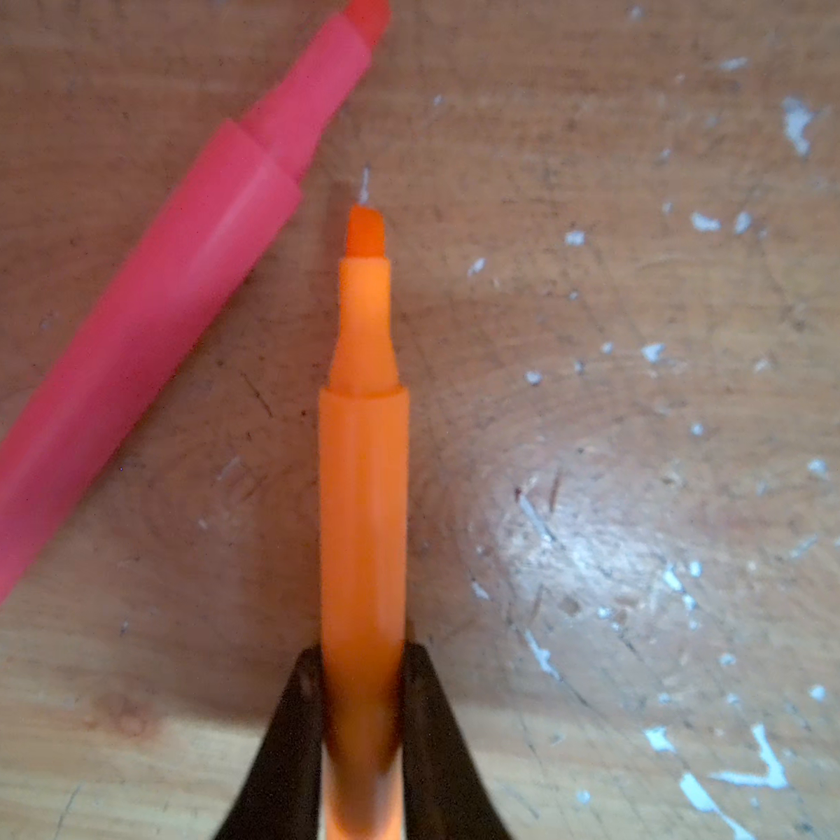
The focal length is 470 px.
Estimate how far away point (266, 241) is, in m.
0.076
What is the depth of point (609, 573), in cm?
9.1
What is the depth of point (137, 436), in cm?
8.9
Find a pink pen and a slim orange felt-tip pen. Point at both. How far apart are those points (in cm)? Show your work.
Pink pen: pixel (225, 214), depth: about 7.1 cm
Slim orange felt-tip pen: pixel (365, 397), depth: about 7.2 cm
Difference in the image plane: about 3.3 cm
Depth difference = 7.2 - 7.1 = 0.1 cm
Distance = sqrt(difference in the image plane^2 + depth difference^2) = sqrt(3.3^2 + 0.1^2) = 3.3 cm
